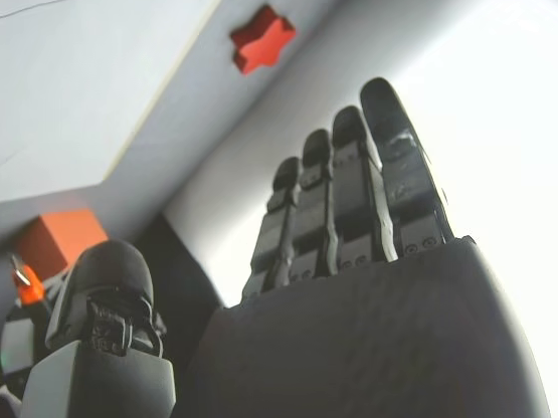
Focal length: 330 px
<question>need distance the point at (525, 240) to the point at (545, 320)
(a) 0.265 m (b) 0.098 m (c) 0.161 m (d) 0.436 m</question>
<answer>b</answer>
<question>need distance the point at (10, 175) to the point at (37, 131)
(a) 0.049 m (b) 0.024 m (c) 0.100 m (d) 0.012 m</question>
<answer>a</answer>
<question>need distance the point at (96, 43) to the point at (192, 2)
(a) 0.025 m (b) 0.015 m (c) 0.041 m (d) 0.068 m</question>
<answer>d</answer>
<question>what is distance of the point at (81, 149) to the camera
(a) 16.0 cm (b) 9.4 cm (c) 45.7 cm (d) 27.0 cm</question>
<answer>d</answer>
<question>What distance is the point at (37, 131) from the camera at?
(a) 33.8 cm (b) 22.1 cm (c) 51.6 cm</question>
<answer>b</answer>
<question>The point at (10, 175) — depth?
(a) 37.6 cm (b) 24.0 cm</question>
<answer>b</answer>
